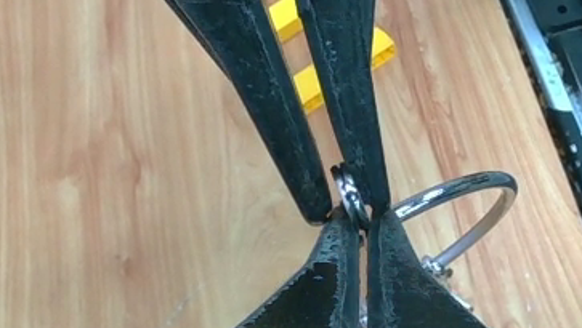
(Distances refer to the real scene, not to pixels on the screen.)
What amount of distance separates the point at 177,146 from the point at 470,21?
202 millimetres

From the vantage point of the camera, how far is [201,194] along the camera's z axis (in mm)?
429

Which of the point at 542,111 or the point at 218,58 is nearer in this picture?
the point at 218,58

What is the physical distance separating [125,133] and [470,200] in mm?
221

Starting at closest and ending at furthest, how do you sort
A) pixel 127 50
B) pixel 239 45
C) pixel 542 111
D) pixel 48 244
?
pixel 239 45
pixel 542 111
pixel 48 244
pixel 127 50

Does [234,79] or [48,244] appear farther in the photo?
[48,244]

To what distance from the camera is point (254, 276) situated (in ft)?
1.32

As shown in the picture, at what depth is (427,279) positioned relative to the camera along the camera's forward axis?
10.3 cm

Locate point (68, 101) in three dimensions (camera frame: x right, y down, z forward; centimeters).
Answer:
(-14.5, -4.2, 47.5)

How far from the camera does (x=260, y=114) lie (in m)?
0.12

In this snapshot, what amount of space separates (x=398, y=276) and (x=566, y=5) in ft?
1.21

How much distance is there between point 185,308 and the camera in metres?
0.41

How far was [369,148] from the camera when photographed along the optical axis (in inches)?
4.92

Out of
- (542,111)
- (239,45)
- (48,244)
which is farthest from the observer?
(48,244)

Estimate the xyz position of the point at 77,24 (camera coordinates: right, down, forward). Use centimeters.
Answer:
(-14.6, -9.7, 49.7)

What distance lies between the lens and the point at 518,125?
40.0 cm

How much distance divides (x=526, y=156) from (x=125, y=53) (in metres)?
0.27

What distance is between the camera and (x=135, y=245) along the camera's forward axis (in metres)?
0.43

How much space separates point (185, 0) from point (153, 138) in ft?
1.14

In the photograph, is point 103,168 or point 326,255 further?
point 103,168

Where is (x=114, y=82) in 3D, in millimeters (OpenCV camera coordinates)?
(-115, -54, 472)

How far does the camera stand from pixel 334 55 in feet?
0.38
